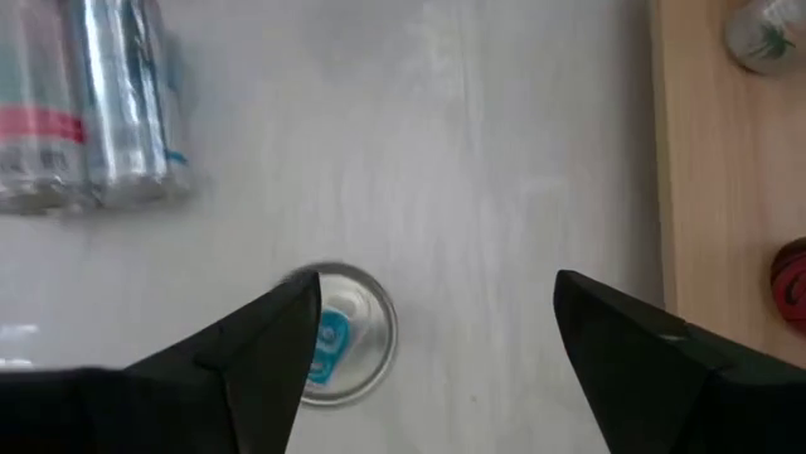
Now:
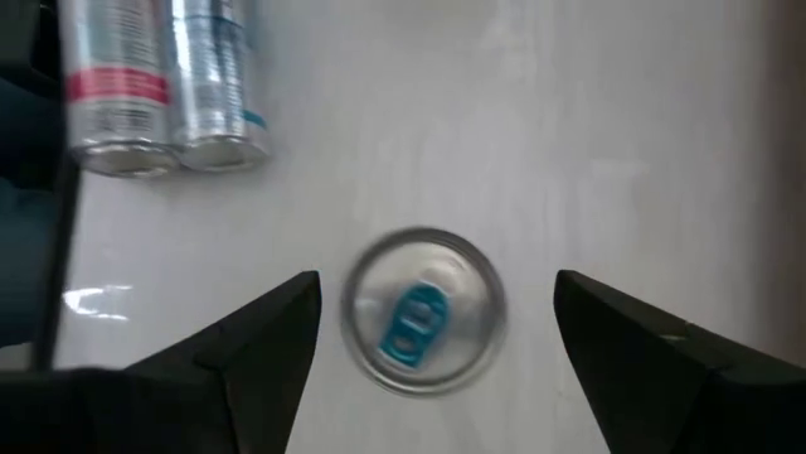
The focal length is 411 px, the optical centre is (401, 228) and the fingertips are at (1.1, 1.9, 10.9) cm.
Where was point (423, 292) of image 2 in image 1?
[329, 318]
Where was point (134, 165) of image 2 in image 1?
[45, 204]
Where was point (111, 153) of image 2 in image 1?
[19, 192]
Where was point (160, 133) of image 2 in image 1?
[75, 172]
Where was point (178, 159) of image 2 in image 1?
[93, 197]
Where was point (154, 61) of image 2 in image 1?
[69, 102]
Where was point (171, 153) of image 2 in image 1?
[86, 191]
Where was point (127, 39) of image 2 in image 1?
[40, 81]
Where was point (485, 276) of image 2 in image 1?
[382, 302]
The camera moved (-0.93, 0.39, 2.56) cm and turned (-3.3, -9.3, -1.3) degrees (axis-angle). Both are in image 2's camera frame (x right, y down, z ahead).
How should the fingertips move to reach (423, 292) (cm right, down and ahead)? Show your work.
Same point in image 1: (329, 318)
Lens distortion: small
With the camera's turn undone = (329, 318) rotated by (3.3, 9.3, 1.3) degrees = (395, 291)
Disparity in x = 395 - 423 = -28 px
Pixels from centre = 395 - 401 = -6 px
Depth = (focal length × move right - pixels from centre × move ahead) / disparity = (411 × (-0.93) - (-6) × 2.56) / (-28) = (-382.23 - (-15.36)) / (-28) = -366.87 / (-28) = 13.1 cm
Right of the camera = (x - centre x) × depth / focal length = (423 - 401) × 13.1 / 411 = 0.7 cm
Down from the camera = (y - centre y) × depth / focal length = (292 - 228) × 13.1 / 411 = 2.0 cm
Offset = (right, down, depth) - fingertips = (0.7, 2.0, 13.1) - (1.1, 1.9, 10.9) = (-0.4, 0.1, 2.2) cm
Between the fingers? no
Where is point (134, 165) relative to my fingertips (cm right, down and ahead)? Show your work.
Same point in image 1: (45, 204)
Lens distortion: small, but the shift is too small to rely on once the turn is undone
Depth ≈ 24.1 cm
Right of the camera ≈ -15.9 cm
Down from the camera ≈ -3.7 cm
Offset = (right, down, depth) - fingertips = (-15.9, -3.7, 24.1) - (1.1, 1.9, 10.9) = (-17.0, -5.6, 13.2) cm
Between the fingers? no
